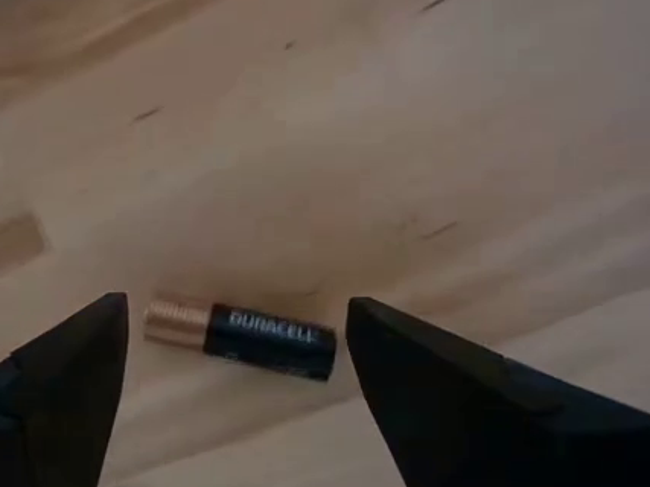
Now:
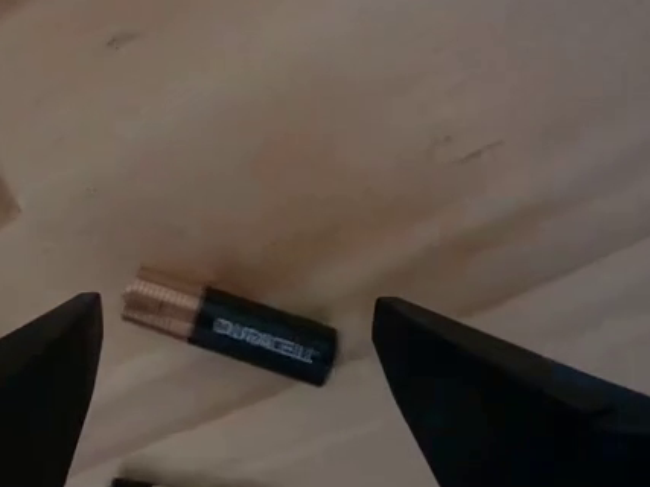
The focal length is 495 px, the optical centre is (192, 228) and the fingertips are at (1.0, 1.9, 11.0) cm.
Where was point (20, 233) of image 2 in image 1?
[47, 266]
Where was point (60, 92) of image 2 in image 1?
[93, 149]
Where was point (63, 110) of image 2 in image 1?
[94, 164]
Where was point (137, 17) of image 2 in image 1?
[164, 95]
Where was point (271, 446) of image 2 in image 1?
[269, 473]
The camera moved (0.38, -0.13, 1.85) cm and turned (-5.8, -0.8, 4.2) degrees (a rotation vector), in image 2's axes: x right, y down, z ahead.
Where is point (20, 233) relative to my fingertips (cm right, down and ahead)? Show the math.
Match in image 1: (47, 266)
Lens distortion: small
With the camera's turn undone = (47, 266) rotated by (5.8, 0.8, -4.2) degrees = (56, 226)
Parallax in x = 56 - 20 = 36 px
Pixels from centre = 56 - 192 = -136 px
Depth = (focal length * move right - pixels from centre * move ahead) / parallax = (495 * 0.38 - (-136) * 1.85) / 36 = (188.1 - (-251.6)) / 36 = 439.7 / 36 = 12.2 cm
Right of the camera = (x - centre x) * depth / focal length = (20 - 192) * 12.2 / 495 = -4.2 cm
Down from the camera = (y - centre y) * depth / focal length = (233 - 228) * 12.2 / 495 = 0.1 cm
Offset = (right, down, depth) - fingertips = (-4.2, 0.1, 12.2) - (1.0, 1.9, 11.0) = (-5.2, -1.8, 1.2) cm
Would the fingertips close on that exact spot? no
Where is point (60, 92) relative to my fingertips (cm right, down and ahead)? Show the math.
Match in image 1: (93, 149)
Lens distortion: small
With the camera's turn undone = (93, 149) rotated by (5.8, 0.8, -4.2) degrees = (91, 104)
Parallax in x = 91 - 60 = 31 px
Pixels from centre = 91 - 192 = -101 px
Depth = (focal length * move right - pixels from centre * move ahead) / parallax = (495 * 0.38 - (-101) * 1.85) / 31 = (188.1 - (-186.85)) / 31 = 374.95 / 31 = 12.1 cm
Right of the camera = (x - centre x) * depth / focal length = (60 - 192) * 12.1 / 495 = -3.2 cm
Down from the camera = (y - centre y) * depth / focal length = (92 - 228) * 12.1 / 495 = -3.3 cm
Offset = (right, down, depth) - fingertips = (-3.2, -3.3, 12.1) - (1.0, 1.9, 11.0) = (-4.2, -5.2, 1.1) cm
Would the fingertips close on that exact spot? no
